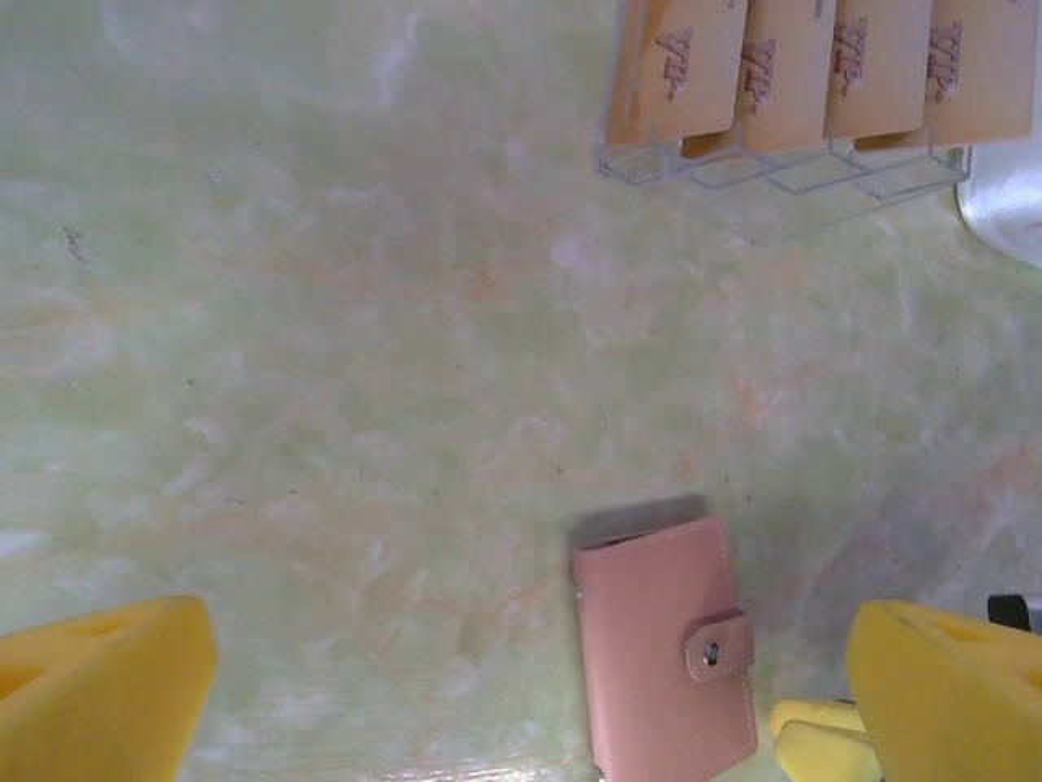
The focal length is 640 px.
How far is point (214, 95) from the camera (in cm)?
20.7
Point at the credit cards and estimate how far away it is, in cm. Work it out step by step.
Position in the image: (798, 74)
Edge pixels: (741, 71), (827, 79)
Apparent size = sqrt((827 - 741)**2 + (79 - 71)**2) = 86 px
Physical size ~ 3.3 cm
Distance = focal length * physical size / apparent size = 640 * 3.3 / 86 = 24.6 cm
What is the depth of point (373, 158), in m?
0.231
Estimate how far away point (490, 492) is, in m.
0.245
